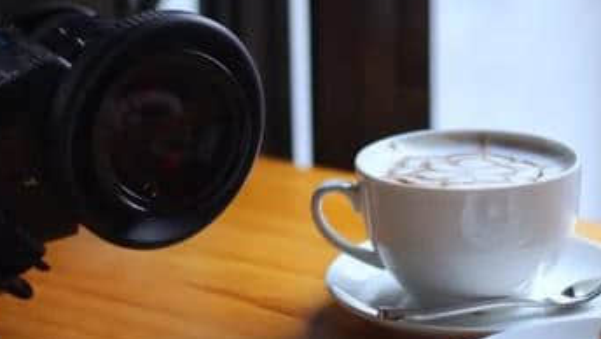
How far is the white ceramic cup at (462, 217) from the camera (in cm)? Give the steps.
Edge pixels: (310, 213), (577, 213)
Real size ≈ 12.7 cm
Apparent size = 577 − 310 = 267 px
Focal length ≈ 1450 px
Depth = focal length × real size ÷ apparent size = 1450 × 12.7 ÷ 267 = 69.0 cm
